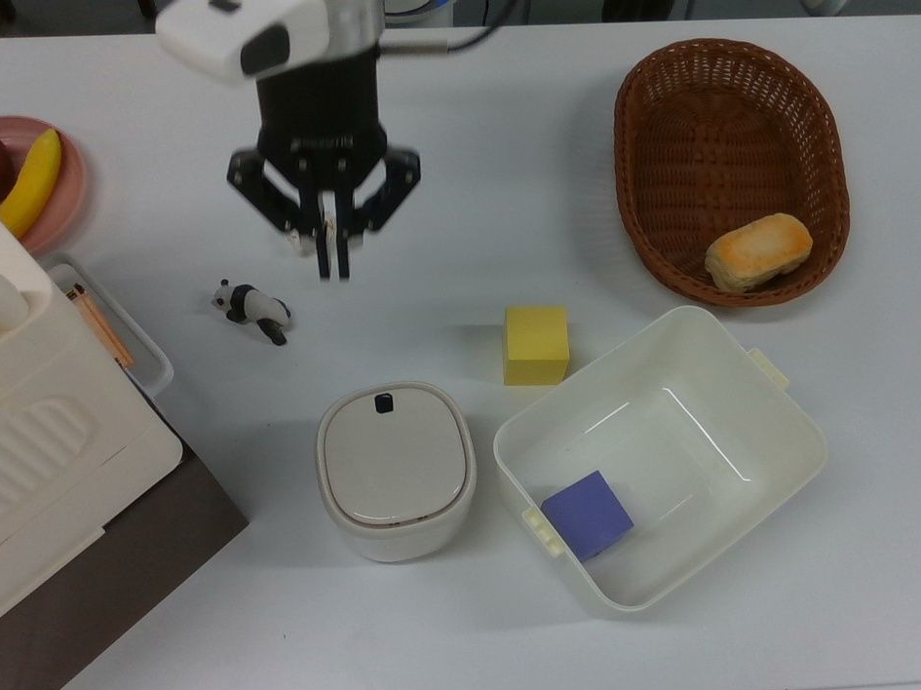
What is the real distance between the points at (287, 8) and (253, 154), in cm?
13.3
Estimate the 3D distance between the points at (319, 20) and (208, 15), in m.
0.059
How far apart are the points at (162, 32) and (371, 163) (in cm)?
15.3
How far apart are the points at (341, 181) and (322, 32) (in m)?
0.117
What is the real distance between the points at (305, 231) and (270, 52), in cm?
16.1
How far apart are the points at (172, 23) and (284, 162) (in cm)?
12.2
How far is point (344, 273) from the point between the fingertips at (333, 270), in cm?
1.5
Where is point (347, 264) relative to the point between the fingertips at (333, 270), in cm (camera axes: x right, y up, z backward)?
1.2, 0.3, 1.1
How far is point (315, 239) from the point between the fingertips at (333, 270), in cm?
3.8
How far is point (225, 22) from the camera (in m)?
0.458
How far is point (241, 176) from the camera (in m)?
0.576
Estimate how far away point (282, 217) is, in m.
0.599
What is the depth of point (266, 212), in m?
0.596
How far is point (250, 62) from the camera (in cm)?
46.1
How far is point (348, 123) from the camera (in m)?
0.531
